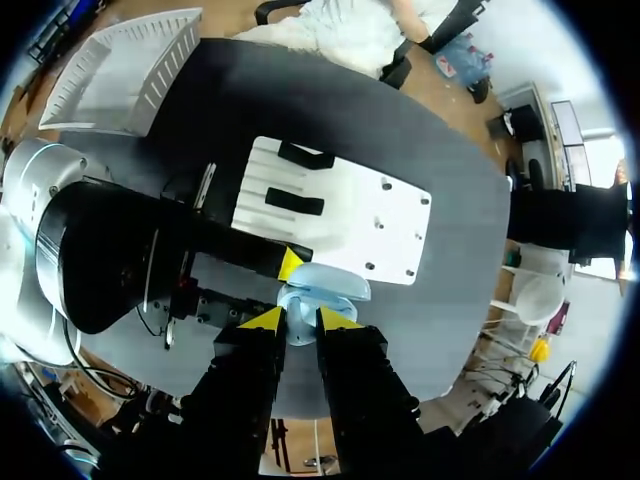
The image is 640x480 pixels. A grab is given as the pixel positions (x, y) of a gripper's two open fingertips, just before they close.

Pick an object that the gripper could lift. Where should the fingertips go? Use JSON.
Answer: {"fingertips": [[299, 173], [307, 145]]}

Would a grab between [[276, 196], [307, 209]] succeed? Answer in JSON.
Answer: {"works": false, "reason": "too_narrow"}

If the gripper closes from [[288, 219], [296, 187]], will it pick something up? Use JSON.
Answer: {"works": true}

